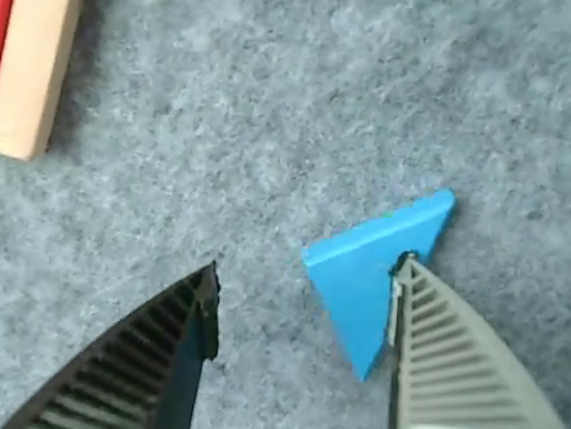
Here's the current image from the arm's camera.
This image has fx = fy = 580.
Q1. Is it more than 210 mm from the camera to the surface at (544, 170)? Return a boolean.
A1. False

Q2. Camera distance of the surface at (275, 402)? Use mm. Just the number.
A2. 143

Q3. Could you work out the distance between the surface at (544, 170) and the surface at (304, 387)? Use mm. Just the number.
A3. 73

